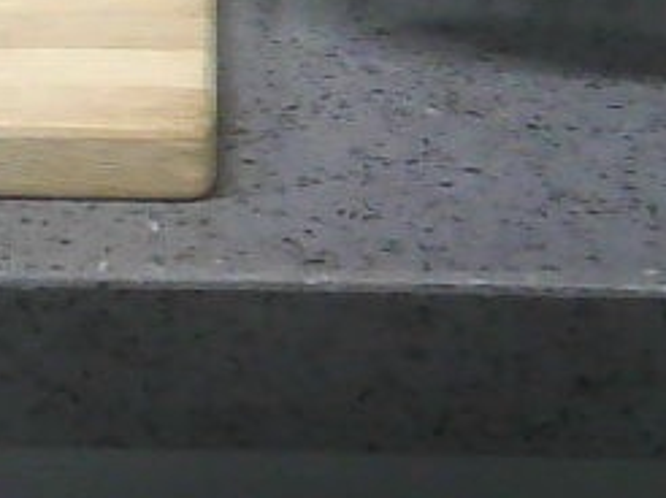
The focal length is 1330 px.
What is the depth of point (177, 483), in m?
0.285
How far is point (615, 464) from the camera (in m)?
0.283
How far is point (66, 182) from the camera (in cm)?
26.4
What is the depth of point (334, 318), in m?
0.244
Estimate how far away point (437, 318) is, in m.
0.244
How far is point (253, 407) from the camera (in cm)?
25.3
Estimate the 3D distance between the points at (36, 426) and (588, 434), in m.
0.105
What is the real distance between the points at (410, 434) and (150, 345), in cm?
5.3
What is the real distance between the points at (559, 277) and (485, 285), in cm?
1.4
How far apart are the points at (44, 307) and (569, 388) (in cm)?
9.9
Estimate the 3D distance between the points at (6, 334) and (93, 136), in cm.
4.1
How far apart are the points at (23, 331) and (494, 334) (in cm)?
8.7
